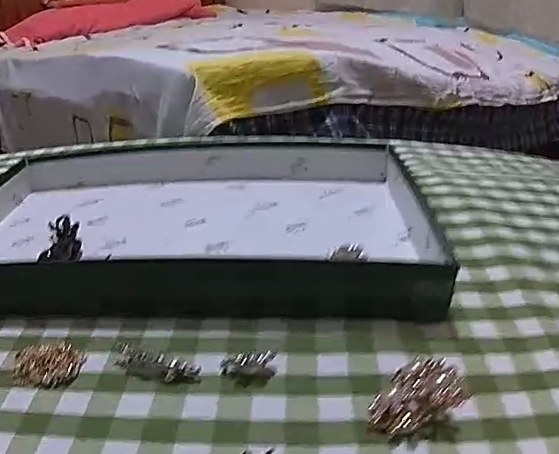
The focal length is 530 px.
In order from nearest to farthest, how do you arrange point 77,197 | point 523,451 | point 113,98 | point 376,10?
point 523,451 → point 77,197 → point 113,98 → point 376,10

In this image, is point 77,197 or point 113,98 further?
point 113,98

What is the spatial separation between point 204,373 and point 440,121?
88.0cm

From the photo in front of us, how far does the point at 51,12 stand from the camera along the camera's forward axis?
208.8 centimetres

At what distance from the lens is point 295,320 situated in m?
0.266

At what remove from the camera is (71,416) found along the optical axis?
200 mm

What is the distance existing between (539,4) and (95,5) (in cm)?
177.8

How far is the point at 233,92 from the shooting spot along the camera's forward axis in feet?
2.292

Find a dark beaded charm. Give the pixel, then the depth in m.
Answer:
(64, 238), 0.333 m

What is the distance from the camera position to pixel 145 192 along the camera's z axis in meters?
0.433

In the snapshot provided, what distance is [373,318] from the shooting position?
0.267m

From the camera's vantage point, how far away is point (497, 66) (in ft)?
3.993

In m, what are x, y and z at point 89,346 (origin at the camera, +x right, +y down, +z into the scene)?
(-0.095, 0.059, 0.246)

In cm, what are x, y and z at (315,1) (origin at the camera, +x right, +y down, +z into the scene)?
(20.2, -106.5, 229.6)

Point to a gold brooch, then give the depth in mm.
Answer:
(417, 396), 206 mm

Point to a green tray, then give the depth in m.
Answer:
(183, 294), 0.262 m

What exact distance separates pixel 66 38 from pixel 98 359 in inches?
77.78

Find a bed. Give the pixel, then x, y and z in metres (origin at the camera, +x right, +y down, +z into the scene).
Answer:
[268, 68], at (-0.009, -0.228, 0.727)

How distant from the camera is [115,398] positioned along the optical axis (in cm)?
21.2

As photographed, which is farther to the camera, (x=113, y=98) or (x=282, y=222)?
(x=113, y=98)

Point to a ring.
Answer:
(349,253)

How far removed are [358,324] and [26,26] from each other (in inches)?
90.57
